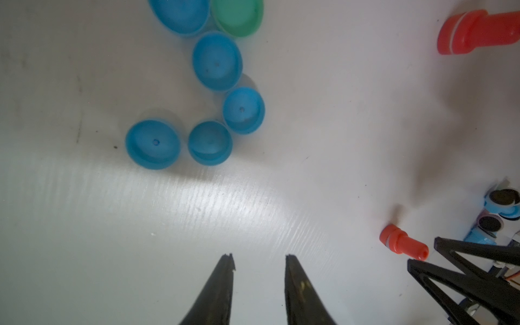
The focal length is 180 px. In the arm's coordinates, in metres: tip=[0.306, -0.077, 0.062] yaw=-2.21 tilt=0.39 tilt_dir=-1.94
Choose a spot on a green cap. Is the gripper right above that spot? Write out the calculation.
Green cap: at (239, 16)
Spot straight below the gripper: (235, 209)
Offset right in the image: about 0.006 m
Offset up in the image: about 0.113 m
Image right, in the arm's axes = (cos(yaw), sin(yaw)) = (cos(-2.21), sin(-2.21)) = (-0.597, -0.803)
Image up, in the arm's axes = (-sin(yaw), cos(yaw)) = (0.803, -0.597)
Move = offset right * image right + offset up * image up = 0.006 * (-0.597, -0.803) + 0.113 * (0.803, -0.597) = (0.087, -0.072) m
Goal = tip + move = (0.306, -0.077) + (0.087, -0.072) = (0.393, -0.149) m
Length of the move = sqrt(0.087^2 + (-0.072)^2) = 0.113 m
Lined up (within 0.02 m)? 0.113 >= 0.02, so no
